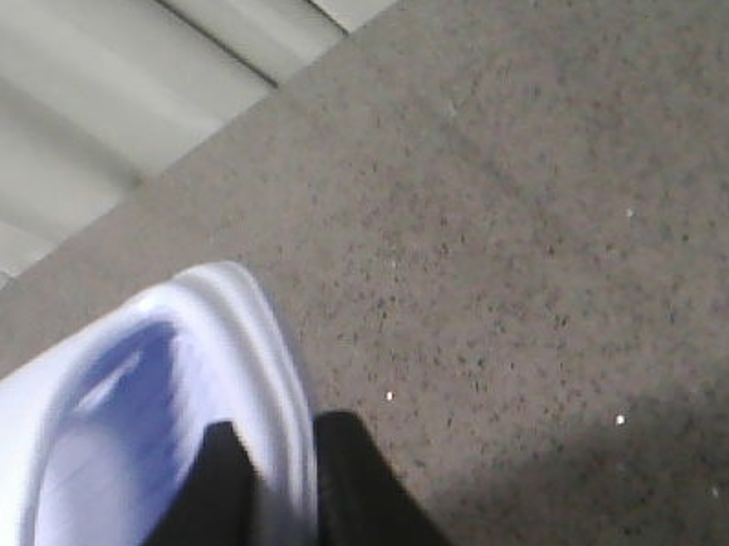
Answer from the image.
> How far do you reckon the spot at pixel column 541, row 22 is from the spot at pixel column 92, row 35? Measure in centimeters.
32.5 centimeters
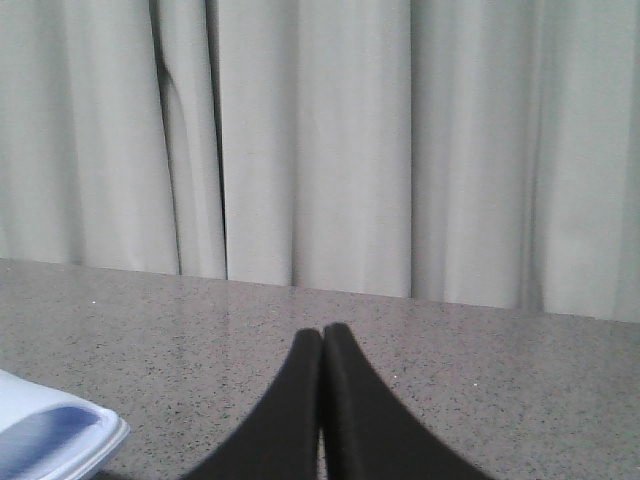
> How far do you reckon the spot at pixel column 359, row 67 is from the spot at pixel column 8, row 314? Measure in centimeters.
51.4 centimeters
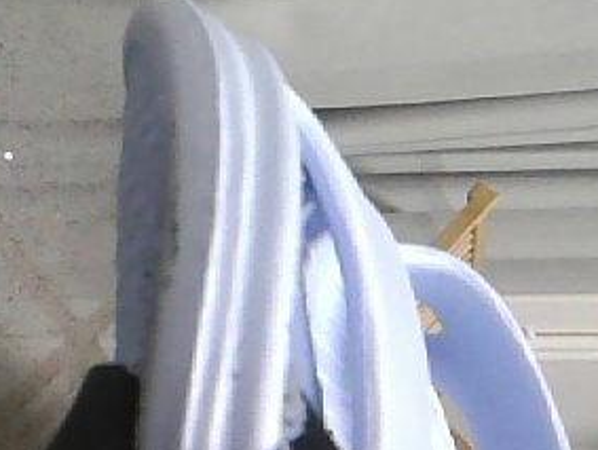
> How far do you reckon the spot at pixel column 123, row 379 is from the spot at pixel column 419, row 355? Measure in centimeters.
6.3 centimeters
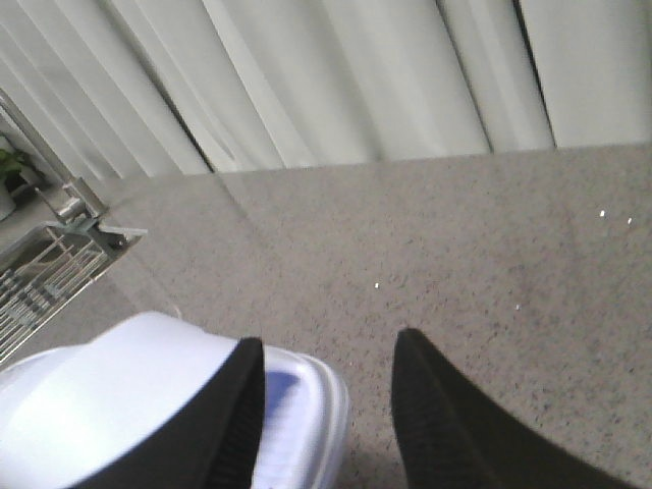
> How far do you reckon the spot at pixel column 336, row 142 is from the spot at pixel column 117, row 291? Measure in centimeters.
40.3 centimeters
